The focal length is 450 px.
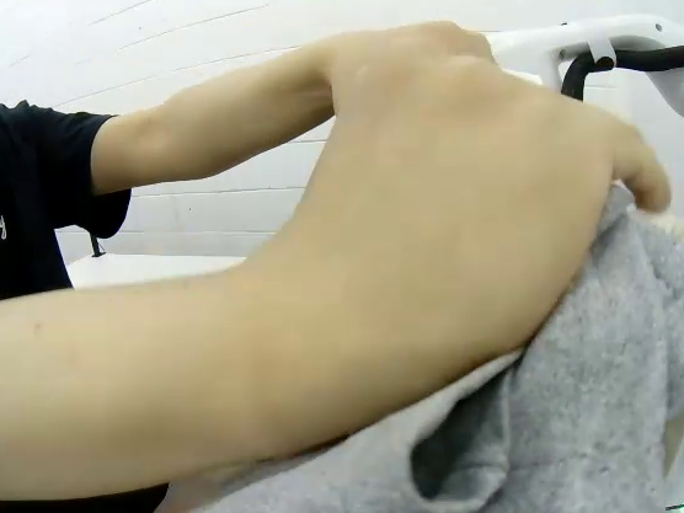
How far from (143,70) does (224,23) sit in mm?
474

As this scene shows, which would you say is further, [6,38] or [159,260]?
[6,38]

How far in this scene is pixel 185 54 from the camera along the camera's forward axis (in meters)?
1.781

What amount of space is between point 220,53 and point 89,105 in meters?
0.825

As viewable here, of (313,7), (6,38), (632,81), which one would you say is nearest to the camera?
(632,81)

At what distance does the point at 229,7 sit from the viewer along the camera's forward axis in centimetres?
167.2

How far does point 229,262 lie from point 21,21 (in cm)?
212.5

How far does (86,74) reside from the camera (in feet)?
6.266

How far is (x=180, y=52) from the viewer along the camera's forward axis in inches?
70.04

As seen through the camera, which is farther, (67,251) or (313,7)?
(67,251)

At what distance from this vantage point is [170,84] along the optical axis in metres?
1.836

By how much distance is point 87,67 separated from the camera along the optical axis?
189.6 centimetres

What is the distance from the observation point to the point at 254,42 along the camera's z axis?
5.570ft

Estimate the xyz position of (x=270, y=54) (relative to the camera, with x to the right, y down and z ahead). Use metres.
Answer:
(-0.296, -0.836, 1.697)

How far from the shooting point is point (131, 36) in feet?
5.899

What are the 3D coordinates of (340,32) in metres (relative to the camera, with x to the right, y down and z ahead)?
(-0.007, -0.883, 1.604)

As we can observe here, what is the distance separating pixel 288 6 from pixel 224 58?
0.357m

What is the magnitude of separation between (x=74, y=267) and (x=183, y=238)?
60.1 centimetres

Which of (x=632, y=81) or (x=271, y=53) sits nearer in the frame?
(x=632, y=81)

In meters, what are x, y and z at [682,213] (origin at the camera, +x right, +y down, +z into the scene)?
(1.349, -0.180, 1.395)

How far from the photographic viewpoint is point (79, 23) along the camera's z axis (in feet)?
5.956

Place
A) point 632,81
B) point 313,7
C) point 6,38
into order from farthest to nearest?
point 6,38 → point 313,7 → point 632,81

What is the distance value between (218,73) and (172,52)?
0.273 m
